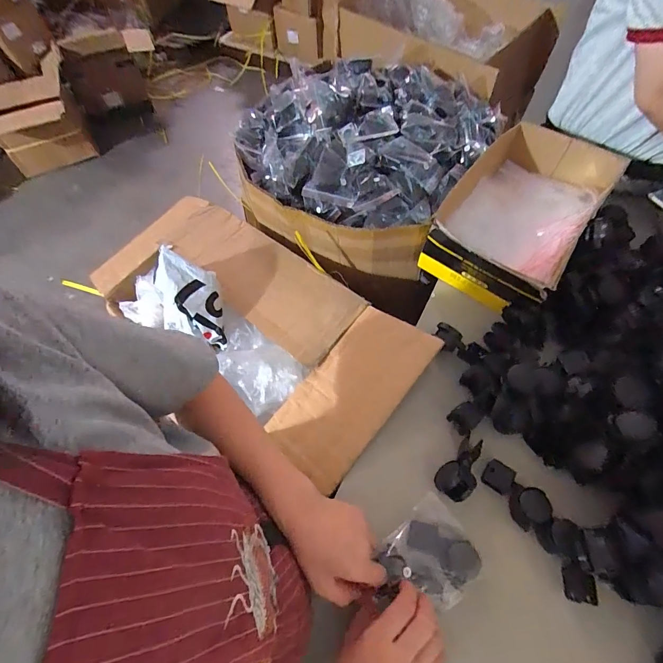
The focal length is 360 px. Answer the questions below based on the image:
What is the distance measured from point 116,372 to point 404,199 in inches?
22.43

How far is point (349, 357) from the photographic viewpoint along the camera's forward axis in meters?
0.60

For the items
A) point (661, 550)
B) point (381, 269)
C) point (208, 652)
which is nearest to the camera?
point (208, 652)

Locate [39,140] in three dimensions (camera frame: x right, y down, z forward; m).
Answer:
(-1.503, -0.982, 1.842)

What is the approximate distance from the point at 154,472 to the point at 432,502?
380 mm

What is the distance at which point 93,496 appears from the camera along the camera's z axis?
0.18 m

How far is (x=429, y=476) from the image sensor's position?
1.613ft

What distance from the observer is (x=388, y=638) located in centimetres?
35.2

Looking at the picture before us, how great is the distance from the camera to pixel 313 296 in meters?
0.67

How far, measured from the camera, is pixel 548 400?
0.49 meters

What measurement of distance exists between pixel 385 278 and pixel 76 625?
0.68 meters

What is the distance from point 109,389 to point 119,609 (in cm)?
12.0

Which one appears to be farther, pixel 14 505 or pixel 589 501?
pixel 589 501

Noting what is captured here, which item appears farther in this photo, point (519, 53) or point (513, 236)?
point (519, 53)

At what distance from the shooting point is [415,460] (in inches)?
19.90

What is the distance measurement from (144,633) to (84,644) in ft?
0.09

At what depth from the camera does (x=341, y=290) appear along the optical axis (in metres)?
0.68

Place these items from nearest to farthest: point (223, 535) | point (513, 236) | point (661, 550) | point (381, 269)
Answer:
point (223, 535)
point (661, 550)
point (513, 236)
point (381, 269)

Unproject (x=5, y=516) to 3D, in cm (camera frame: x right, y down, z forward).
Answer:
(-14.1, 8.0, 15.4)

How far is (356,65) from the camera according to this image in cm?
80.3

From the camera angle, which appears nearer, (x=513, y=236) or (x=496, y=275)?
(x=496, y=275)

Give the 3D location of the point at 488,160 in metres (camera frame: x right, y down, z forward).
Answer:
(0.295, -0.321, 0.673)

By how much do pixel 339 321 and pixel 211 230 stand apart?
1.279 feet
